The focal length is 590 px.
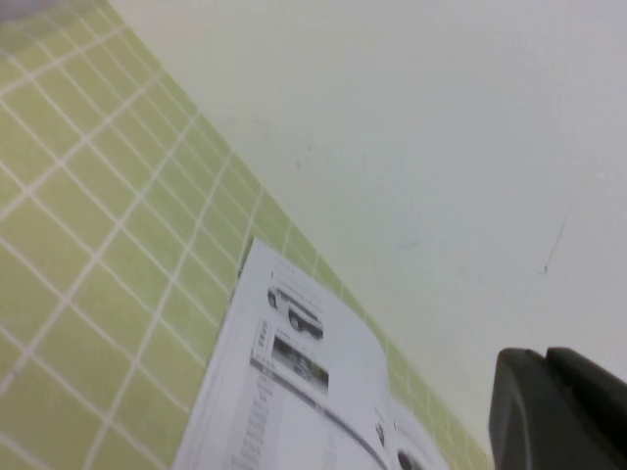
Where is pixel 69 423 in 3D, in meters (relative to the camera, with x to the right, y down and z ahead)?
(-0.107, 0.081, 0.266)

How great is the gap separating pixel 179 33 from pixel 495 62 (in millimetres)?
277

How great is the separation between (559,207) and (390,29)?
0.237 meters

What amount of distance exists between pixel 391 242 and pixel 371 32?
0.214 metres

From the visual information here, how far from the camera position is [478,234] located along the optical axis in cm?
60.2

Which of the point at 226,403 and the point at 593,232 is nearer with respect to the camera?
the point at 226,403

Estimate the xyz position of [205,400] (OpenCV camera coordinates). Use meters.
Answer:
(-0.063, 0.095, 0.357)

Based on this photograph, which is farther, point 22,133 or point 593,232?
point 593,232

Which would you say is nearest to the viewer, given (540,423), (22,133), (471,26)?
(540,423)

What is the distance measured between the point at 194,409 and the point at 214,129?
317mm

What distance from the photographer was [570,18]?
47.6 cm

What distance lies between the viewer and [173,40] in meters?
0.538

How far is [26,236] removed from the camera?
30.2 cm

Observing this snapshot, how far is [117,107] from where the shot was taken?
44.8cm

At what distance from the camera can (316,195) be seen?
603 mm

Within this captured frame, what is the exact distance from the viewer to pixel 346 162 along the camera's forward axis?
58.1 cm

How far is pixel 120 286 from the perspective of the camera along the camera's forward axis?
34.4 centimetres

